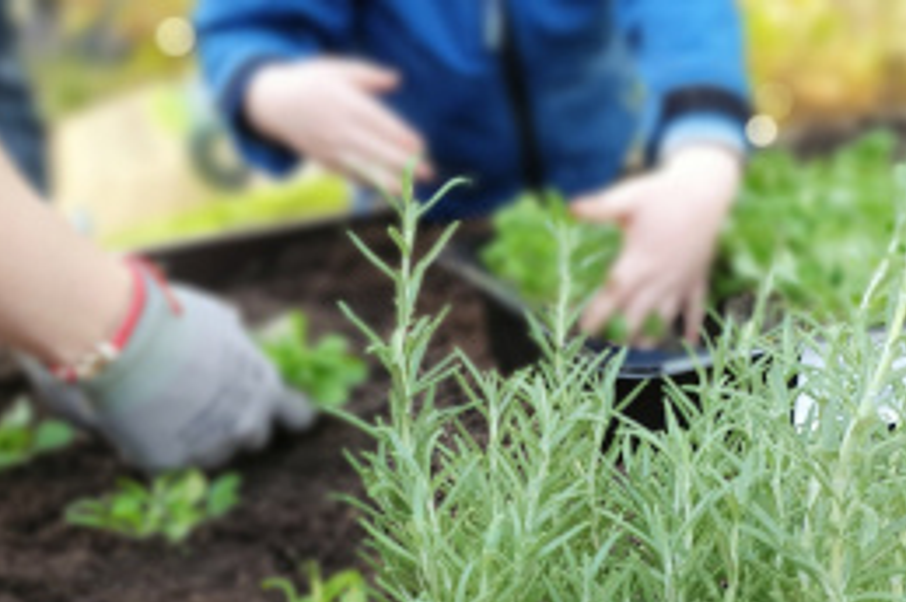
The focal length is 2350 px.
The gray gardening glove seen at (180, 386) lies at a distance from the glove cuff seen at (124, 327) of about 53 mm.
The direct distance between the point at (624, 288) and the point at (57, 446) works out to 313 mm.
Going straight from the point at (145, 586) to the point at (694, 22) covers 563 mm.
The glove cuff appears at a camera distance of 1100 mm.
